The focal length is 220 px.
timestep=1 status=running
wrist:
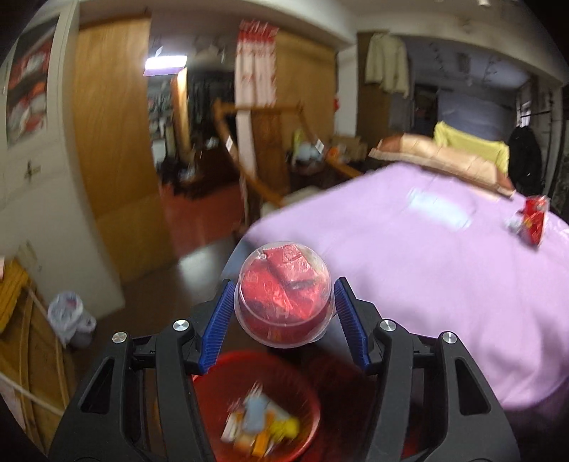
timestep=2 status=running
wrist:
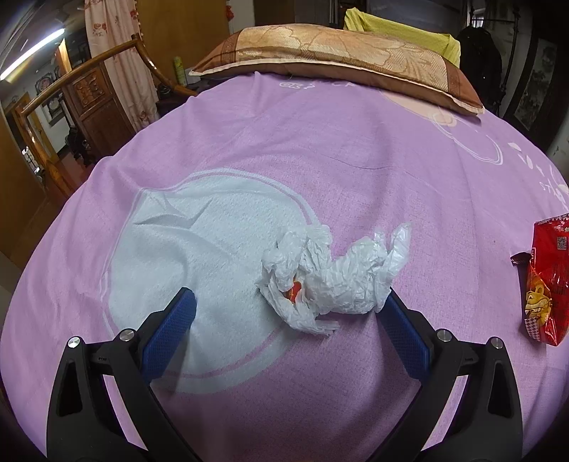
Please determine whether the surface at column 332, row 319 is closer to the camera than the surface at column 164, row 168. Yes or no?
yes

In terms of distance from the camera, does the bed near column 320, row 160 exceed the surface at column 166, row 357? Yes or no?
yes

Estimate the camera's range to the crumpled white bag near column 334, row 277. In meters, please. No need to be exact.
0.09 m

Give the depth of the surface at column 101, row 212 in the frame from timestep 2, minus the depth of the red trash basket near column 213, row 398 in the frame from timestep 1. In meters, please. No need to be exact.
-0.15 m

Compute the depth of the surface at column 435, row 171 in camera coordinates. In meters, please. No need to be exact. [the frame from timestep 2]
0.17 m

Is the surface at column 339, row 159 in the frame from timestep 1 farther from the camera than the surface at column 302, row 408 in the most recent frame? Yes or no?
yes

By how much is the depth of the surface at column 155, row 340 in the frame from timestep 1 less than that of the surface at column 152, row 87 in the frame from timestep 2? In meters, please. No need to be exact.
1.10 m

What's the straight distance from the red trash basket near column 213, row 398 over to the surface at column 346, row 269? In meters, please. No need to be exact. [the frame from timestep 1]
0.35 m

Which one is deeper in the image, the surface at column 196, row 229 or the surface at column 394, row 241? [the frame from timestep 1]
the surface at column 196, row 229

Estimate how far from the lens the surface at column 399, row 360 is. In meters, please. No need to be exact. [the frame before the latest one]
0.06 m

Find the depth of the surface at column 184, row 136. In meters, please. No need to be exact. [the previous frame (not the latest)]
3.16 m

